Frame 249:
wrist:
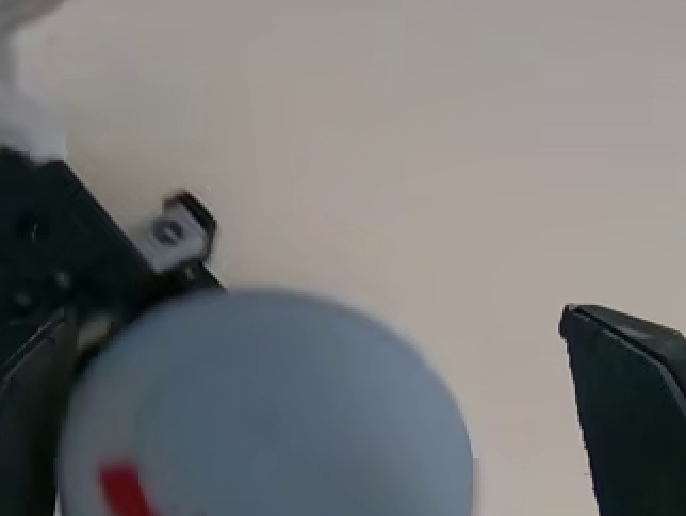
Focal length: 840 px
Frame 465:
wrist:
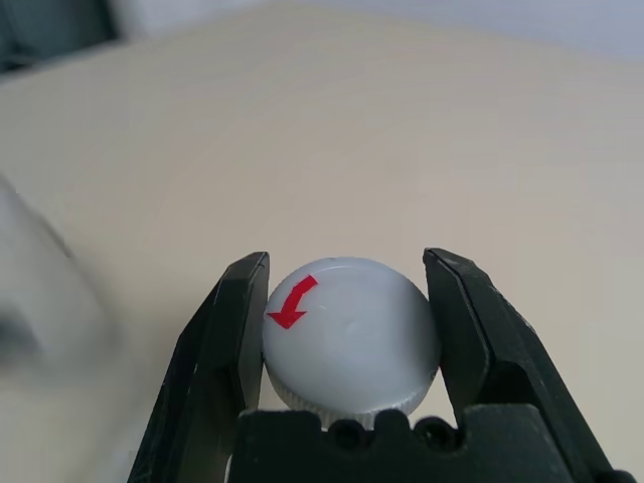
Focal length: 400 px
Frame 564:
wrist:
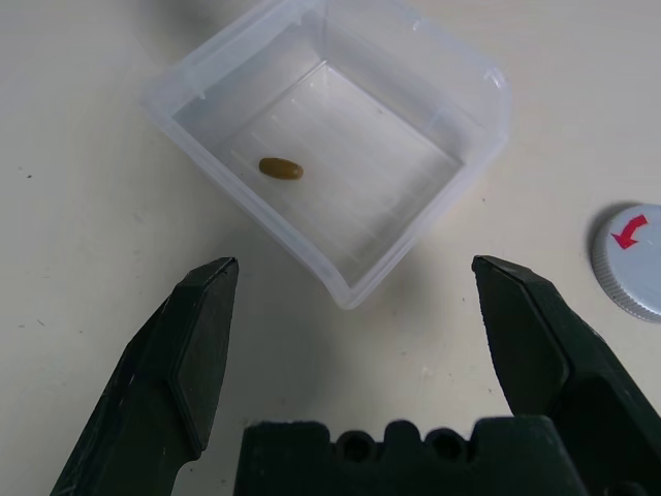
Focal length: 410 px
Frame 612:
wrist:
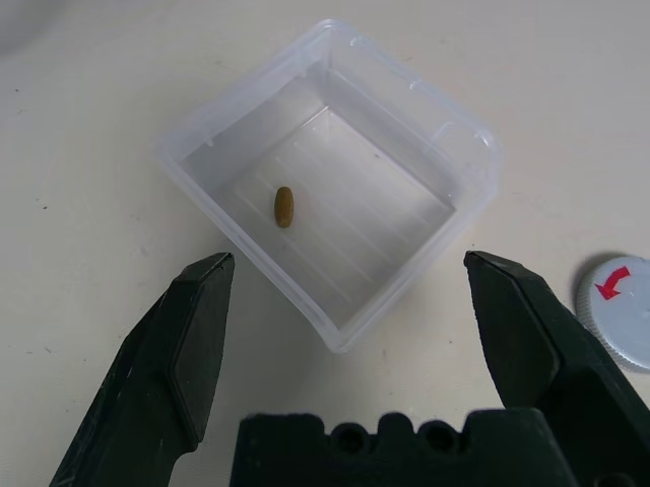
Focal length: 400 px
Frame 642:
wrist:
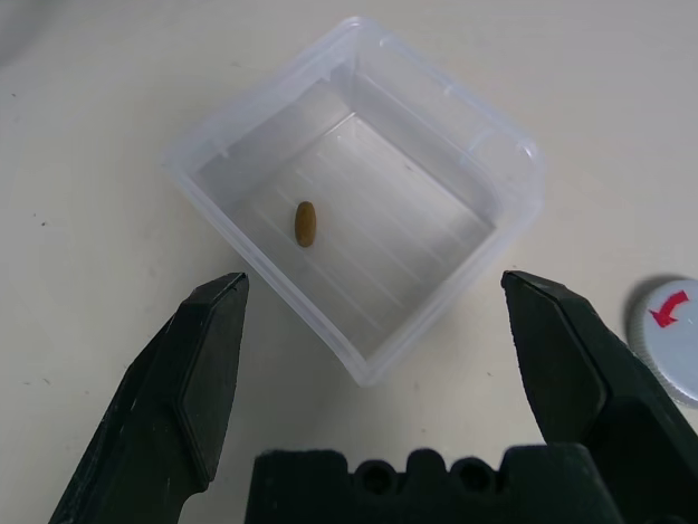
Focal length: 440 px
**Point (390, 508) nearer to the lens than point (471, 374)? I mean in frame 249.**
Yes.

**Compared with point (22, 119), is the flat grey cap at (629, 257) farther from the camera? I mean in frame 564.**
No.

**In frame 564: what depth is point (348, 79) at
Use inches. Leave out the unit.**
8.0

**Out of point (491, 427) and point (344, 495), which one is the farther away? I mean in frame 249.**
point (491, 427)

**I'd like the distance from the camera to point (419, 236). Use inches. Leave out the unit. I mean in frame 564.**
6.9

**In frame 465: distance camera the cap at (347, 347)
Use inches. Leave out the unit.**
3.9

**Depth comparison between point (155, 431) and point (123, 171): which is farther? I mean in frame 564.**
point (123, 171)

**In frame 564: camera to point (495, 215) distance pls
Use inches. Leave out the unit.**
7.0

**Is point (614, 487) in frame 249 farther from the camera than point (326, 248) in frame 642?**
No.

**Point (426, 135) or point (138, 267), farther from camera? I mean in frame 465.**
point (426, 135)

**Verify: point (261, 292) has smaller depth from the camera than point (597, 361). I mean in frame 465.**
Yes.

